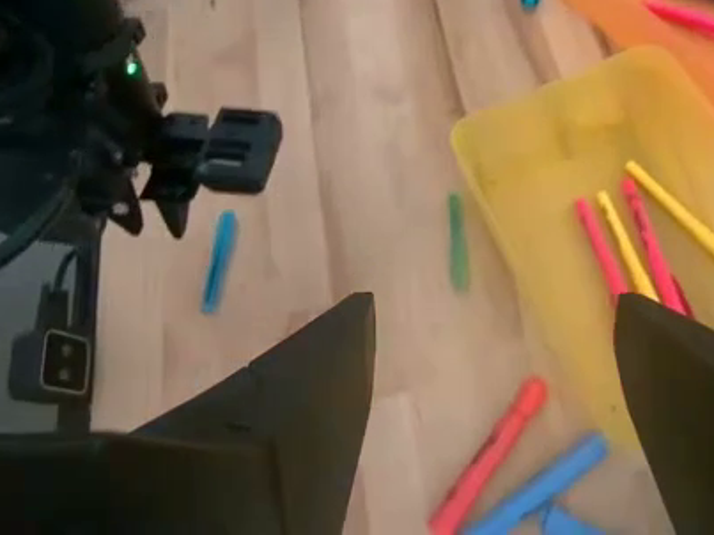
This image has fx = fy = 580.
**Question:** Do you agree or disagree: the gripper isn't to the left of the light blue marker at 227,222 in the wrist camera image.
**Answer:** agree

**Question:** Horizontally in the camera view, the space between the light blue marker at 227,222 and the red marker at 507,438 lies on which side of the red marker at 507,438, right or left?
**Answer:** left

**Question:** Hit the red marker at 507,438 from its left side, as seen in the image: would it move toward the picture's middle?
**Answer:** no

